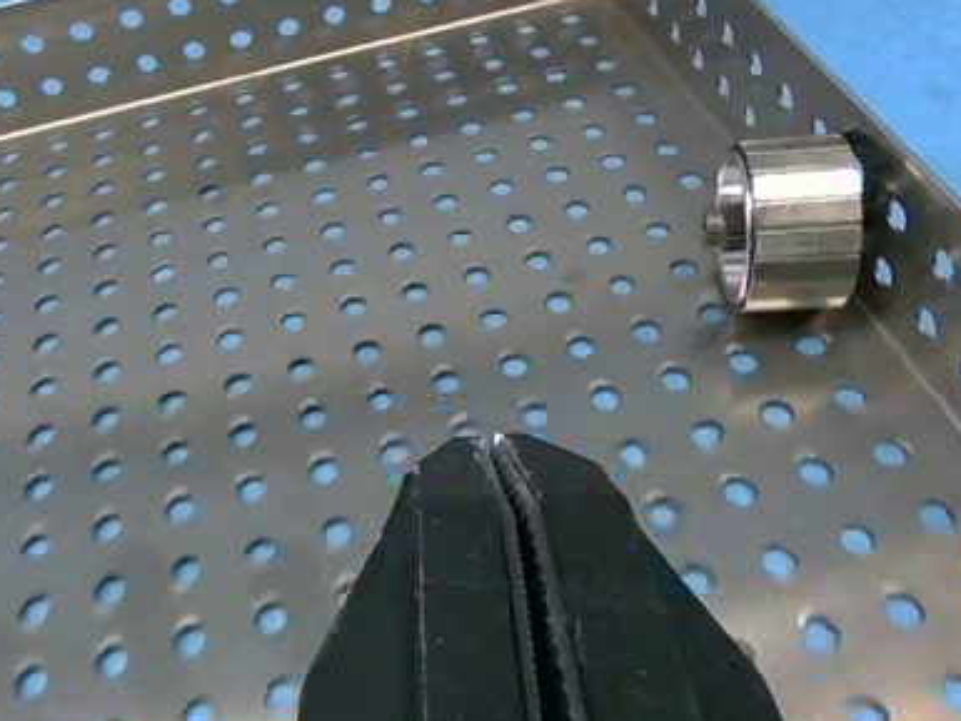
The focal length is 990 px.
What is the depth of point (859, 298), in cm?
21.4
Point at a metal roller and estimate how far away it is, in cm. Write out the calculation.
Pixel: (782, 223)
Endpoints: (783, 140), (783, 310)
Apparent span = 310 - 140 = 170 px
Real span: about 3.5 cm
Distance = focal length * real span / apparent span = 990 * 3.5 / 170 = 20.4 cm
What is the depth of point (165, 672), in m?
0.180
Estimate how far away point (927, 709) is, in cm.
15.5
